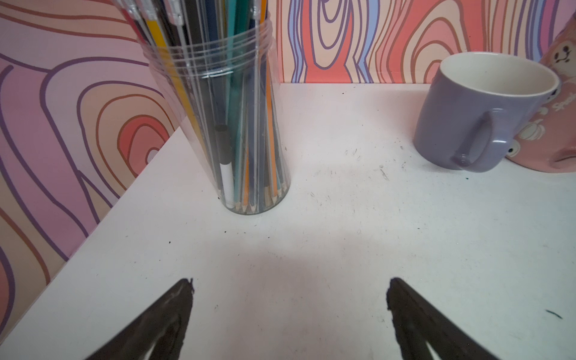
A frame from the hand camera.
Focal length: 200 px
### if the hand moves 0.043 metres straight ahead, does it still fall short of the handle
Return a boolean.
true

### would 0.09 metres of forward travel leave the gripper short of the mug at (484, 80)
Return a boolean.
true

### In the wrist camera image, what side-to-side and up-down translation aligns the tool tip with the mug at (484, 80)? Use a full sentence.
To face the mug at (484, 80) head-on, the hand should translate 0.216 metres right and 0.077 metres up.

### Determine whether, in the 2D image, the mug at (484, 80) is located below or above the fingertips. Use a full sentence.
In the 2D image, the mug at (484, 80) is above the fingertips.

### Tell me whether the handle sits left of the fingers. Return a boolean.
false

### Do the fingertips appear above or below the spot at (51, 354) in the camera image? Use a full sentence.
The fingertips appear above the spot at (51, 354) in the camera image.

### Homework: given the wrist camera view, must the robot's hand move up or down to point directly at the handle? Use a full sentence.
To point straight at the handle, the robot's hand shifts in its camera picture up.

